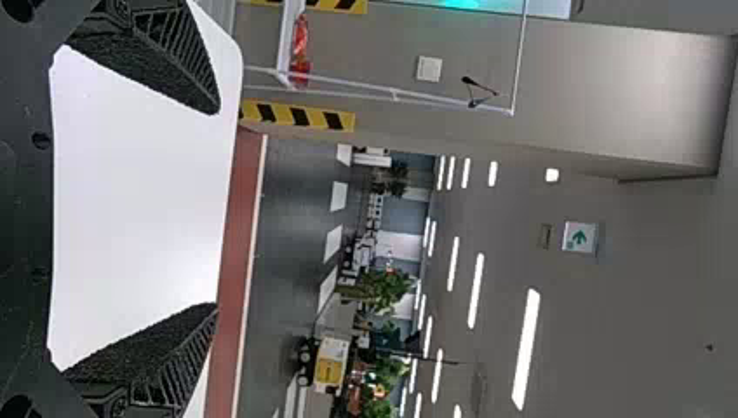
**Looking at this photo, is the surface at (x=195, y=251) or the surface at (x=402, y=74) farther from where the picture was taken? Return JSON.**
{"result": "surface at (x=402, y=74)"}

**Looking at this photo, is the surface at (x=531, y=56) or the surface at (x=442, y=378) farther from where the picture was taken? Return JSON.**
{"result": "surface at (x=442, y=378)"}

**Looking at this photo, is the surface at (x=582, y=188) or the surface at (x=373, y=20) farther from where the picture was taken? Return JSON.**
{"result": "surface at (x=582, y=188)"}

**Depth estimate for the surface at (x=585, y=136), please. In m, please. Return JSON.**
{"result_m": 1.95}

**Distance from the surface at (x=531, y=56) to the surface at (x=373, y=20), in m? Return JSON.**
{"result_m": 0.86}

